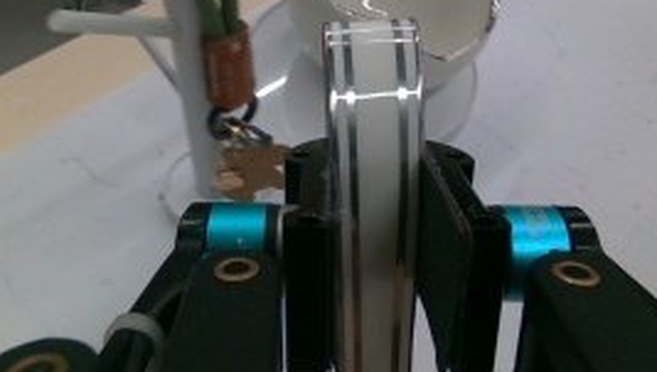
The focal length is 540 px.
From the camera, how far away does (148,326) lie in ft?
0.219

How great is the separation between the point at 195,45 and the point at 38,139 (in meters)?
0.187

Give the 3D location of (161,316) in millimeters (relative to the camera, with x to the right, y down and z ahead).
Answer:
(-22, 17, 70)

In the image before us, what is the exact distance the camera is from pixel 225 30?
0.202 meters

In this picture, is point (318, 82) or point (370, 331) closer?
point (370, 331)

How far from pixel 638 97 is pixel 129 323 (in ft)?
1.431

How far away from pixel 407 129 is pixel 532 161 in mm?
306

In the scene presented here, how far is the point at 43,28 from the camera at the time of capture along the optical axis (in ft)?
4.144

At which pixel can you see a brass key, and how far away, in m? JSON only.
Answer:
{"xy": [249, 171], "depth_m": 0.274}

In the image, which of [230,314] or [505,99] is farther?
[505,99]

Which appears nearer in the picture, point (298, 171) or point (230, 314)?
point (230, 314)

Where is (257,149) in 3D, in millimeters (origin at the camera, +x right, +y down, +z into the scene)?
(-35, -18, 261)

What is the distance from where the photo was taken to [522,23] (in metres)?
0.442

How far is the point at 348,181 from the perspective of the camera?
82 mm

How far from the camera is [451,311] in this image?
0.250 ft

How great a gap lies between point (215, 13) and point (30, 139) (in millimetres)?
207

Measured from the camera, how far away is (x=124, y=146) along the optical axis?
338mm

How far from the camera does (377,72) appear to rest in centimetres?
8.0
